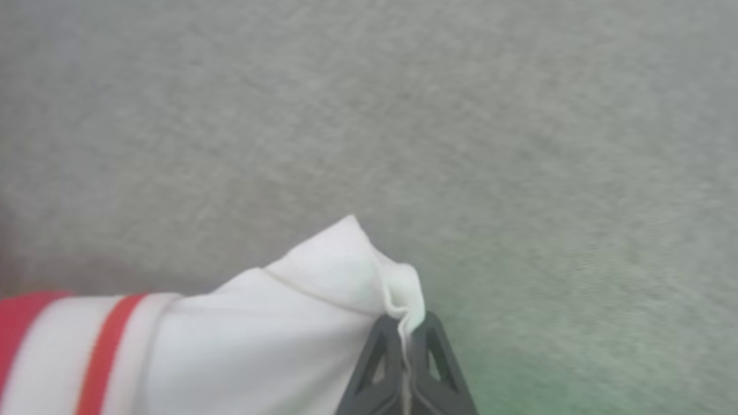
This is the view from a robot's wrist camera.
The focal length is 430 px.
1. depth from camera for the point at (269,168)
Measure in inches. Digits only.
4.7
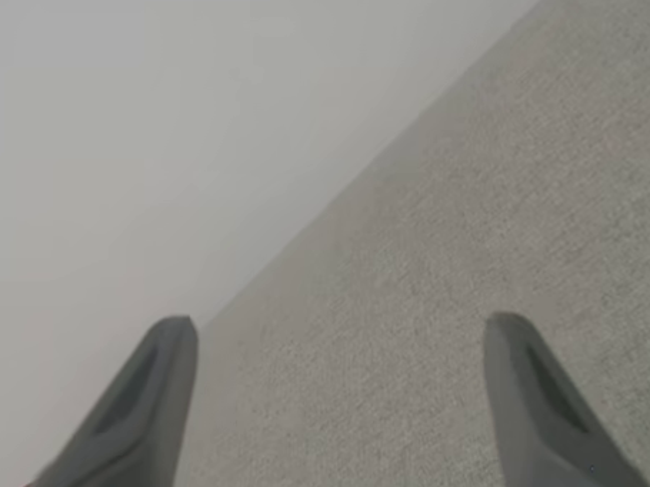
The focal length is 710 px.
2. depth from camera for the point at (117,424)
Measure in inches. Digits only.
3.4
